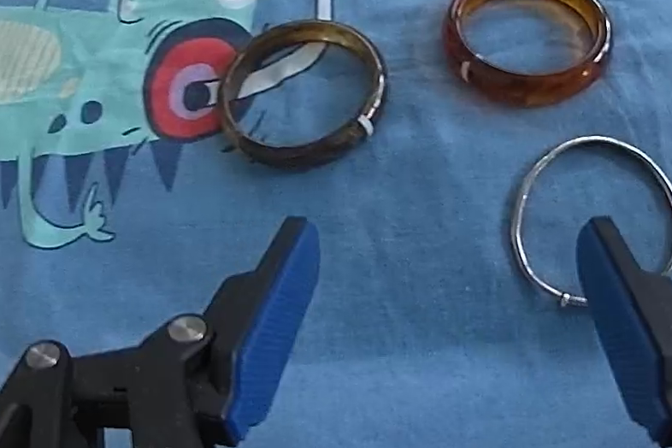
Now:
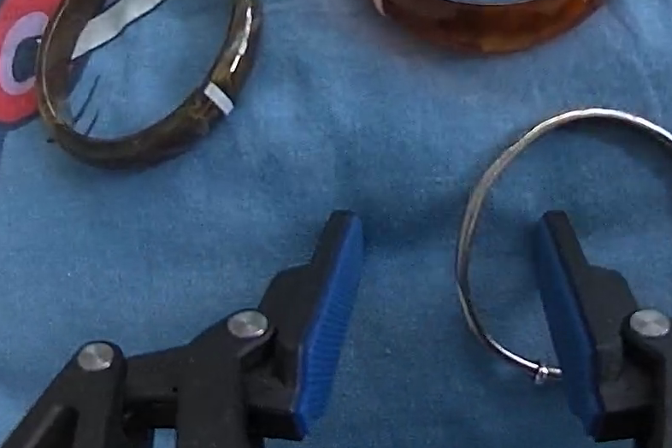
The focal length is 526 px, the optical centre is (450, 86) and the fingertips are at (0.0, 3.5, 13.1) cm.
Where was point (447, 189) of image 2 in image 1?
[507, 182]
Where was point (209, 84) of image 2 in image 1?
[360, 117]
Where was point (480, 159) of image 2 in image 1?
[526, 164]
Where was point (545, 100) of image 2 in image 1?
[565, 132]
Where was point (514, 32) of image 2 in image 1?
[545, 93]
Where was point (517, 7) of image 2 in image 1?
[548, 77]
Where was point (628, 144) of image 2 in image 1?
[617, 159]
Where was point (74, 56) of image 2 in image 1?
[240, 96]
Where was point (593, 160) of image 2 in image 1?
[595, 167]
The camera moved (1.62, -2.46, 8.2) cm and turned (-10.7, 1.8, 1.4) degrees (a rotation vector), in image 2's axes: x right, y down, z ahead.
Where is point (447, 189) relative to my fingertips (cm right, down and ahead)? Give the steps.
Match in image 1: (507, 182)
Lens distortion: small
Corrected for the turn = (507, 182) rotated by (10.7, -1.8, -1.4) degrees = (491, 81)
Parallax in y = 81 - 189 = -108 px
Pixels from centre = 81 - 86 = -5 px
Depth = (focal length × move down - pixels from centre × move ahead) / parallax = (526 × (-2.46) - (-5) × 8.2) / (-108) = (-1293.96 - (-41)) / (-108) = -1252.96 / (-108) = 11.6 cm
Right of the camera = (x - centre x) × depth / focal length = (447 - 450) × 11.6 / 526 = -0.1 cm
Down from the camera = (y - centre y) × depth / focal length = (189 - 86) × 11.6 / 526 = 2.3 cm
From the fingertips = (right, down, depth) - fingertips = (-0.1, 2.3, 11.6) - (0.0, 3.5, 13.1) = (-0.1, -1.2, -1.5) cm
Between the fingers? maybe
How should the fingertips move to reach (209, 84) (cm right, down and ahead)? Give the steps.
Match in image 1: (360, 117)
Lens distortion: too large to triangulate
Depth by eye ≈ 11.6 cm
Right of the camera ≈ -5.7 cm
Down from the camera ≈ 0.0 cm
From the fingertips = (right, down, depth) - fingertips = (-5.7, 0.0, 11.6) - (0.0, 3.5, 13.1) = (-5.7, -3.5, -1.5) cm
Between the fingers? no
